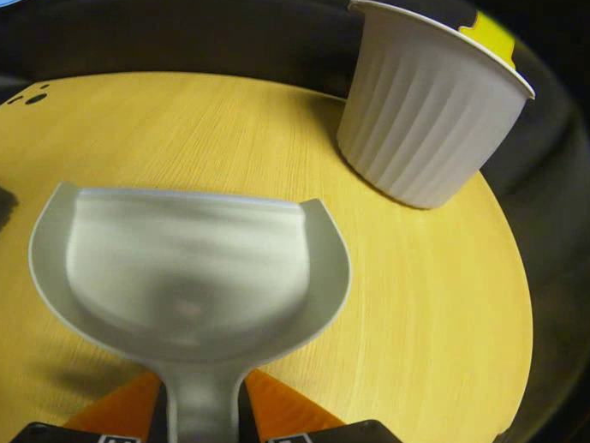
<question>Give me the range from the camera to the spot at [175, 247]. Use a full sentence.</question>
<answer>The spot at [175, 247] lies at roughly 0.165 m from the camera.</answer>
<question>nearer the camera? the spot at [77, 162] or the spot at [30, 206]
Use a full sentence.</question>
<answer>The spot at [77, 162] and the spot at [30, 206] differ in depth, and the closer of them is the spot at [30, 206].</answer>
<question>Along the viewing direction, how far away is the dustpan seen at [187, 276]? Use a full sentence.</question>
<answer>Looking through the camera, the dustpan seen at [187, 276] is about 0.158 m away.</answer>
